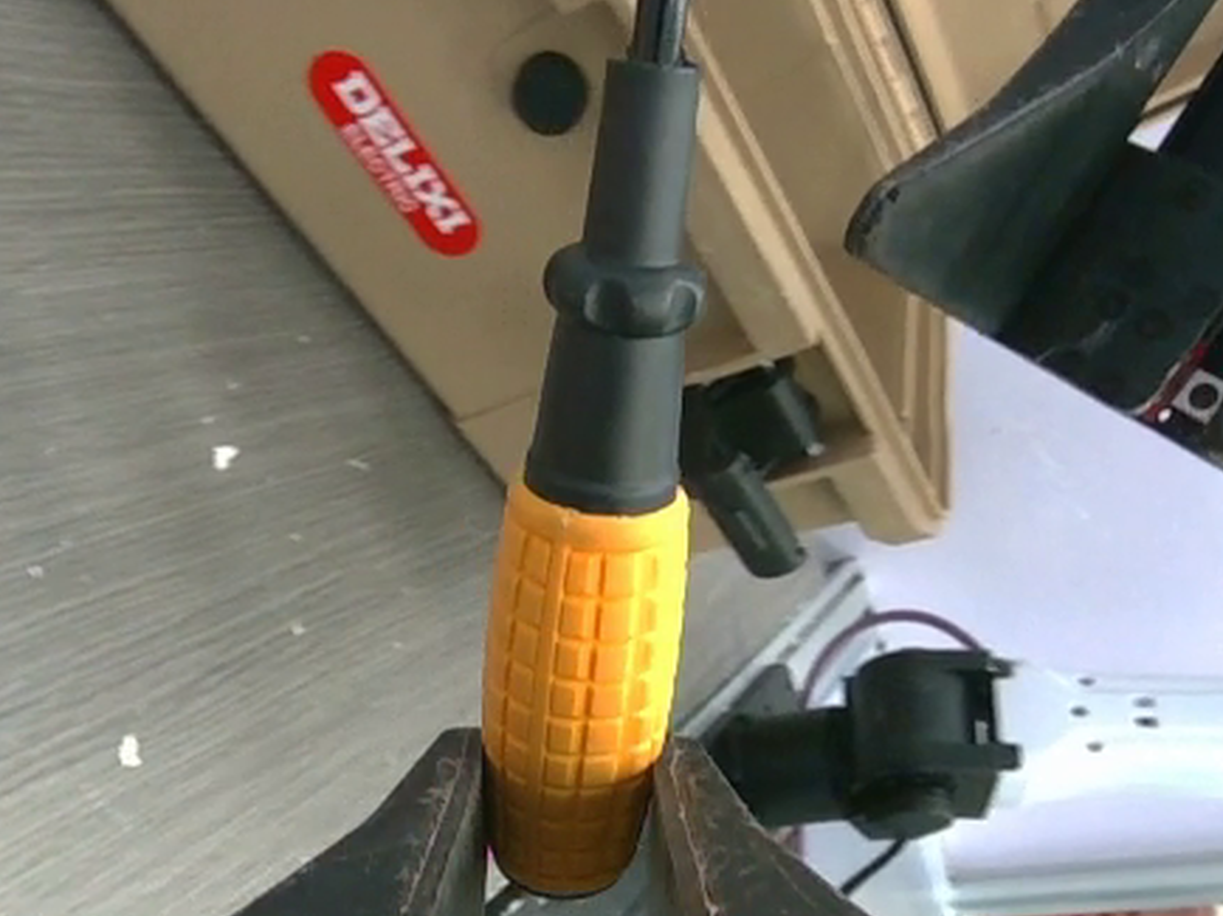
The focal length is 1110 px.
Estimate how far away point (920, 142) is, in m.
0.54
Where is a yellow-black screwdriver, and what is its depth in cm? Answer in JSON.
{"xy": [587, 598], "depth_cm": 11.6}
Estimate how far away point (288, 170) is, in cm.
38.5
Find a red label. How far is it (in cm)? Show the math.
Location: (376, 128)
Endpoints: (321, 57), (465, 252)
Size in pixels = √((465 - 321)² + (252 - 57)²) = 242 px
True size ≈ 7.6 cm
Depth = focal length · true size / size in pixels = 1110 · 7.6 / 242 = 34.9 cm
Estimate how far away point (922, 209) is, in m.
0.20
